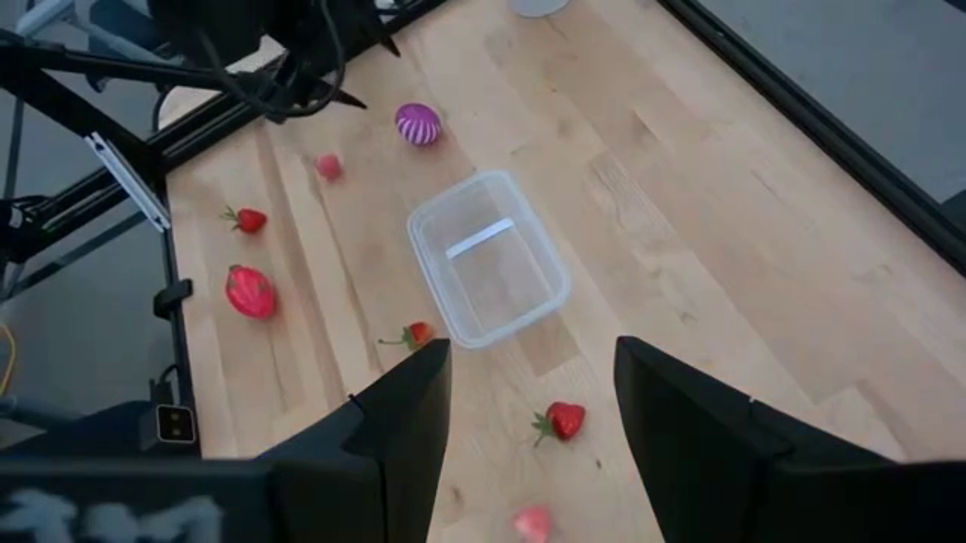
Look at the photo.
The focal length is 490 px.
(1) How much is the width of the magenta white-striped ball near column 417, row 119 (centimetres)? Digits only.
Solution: 5.5
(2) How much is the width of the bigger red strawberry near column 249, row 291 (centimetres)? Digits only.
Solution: 5.9
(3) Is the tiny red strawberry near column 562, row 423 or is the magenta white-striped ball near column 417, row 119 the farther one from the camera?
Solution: magenta white-striped ball
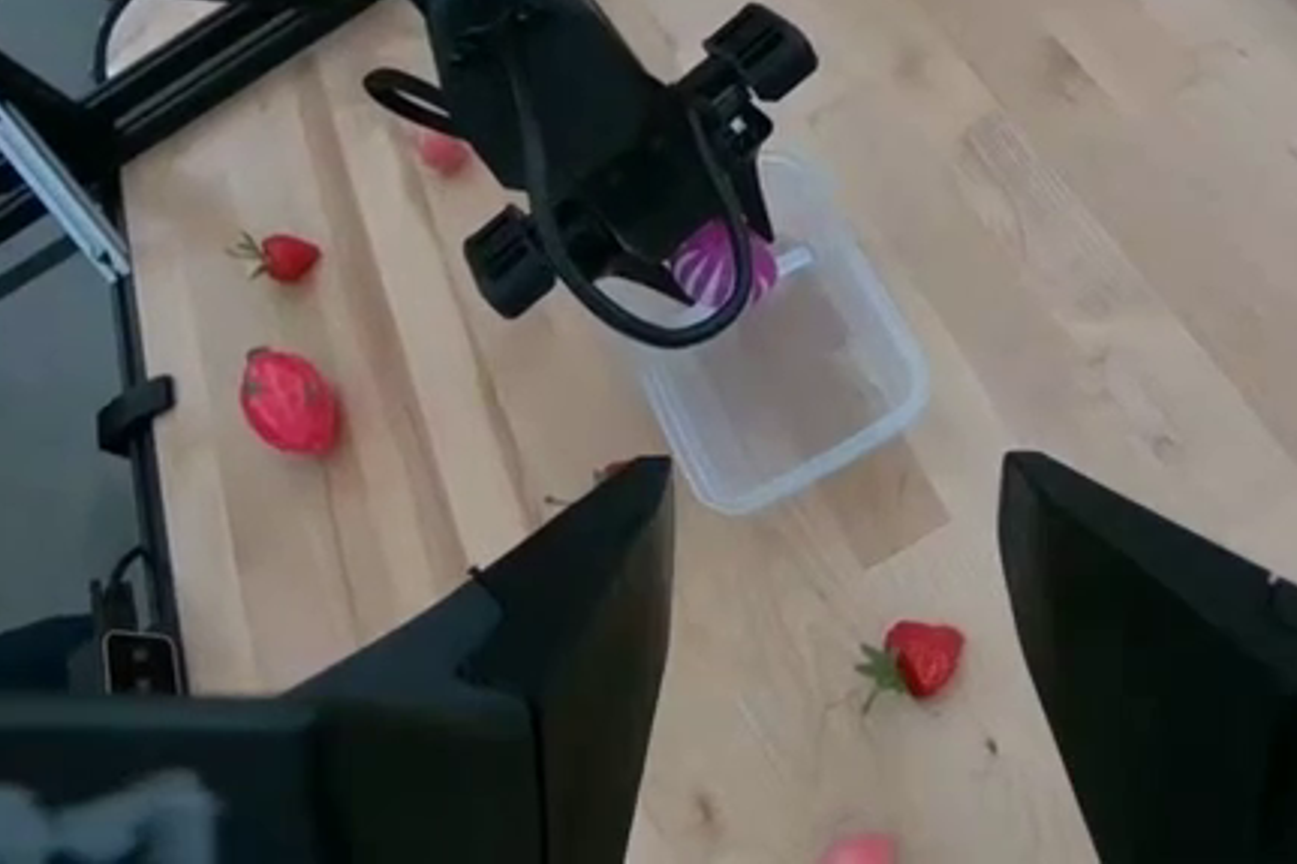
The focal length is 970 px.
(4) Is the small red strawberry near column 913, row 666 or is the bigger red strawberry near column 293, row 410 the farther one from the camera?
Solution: bigger red strawberry
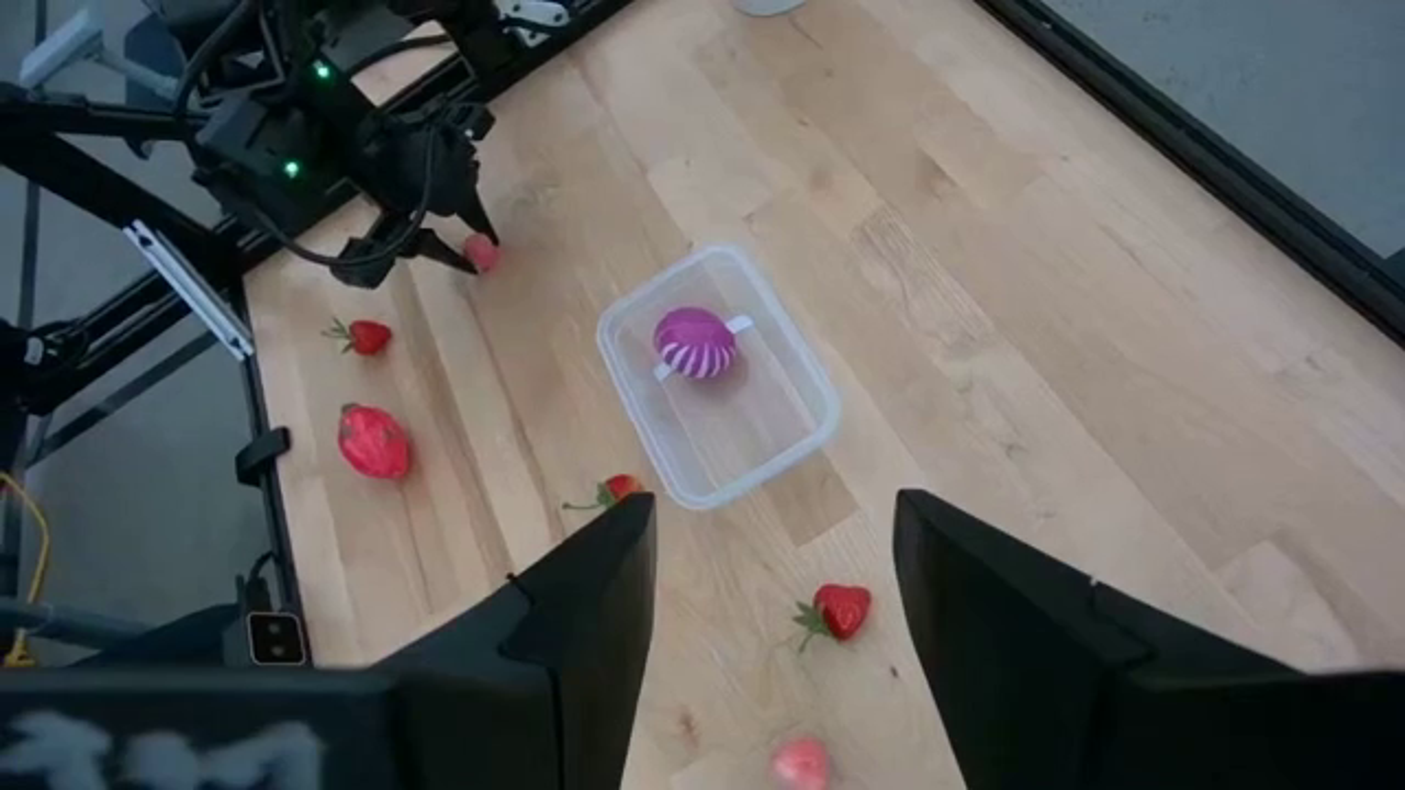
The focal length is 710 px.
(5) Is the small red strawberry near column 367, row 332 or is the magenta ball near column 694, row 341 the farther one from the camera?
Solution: small red strawberry
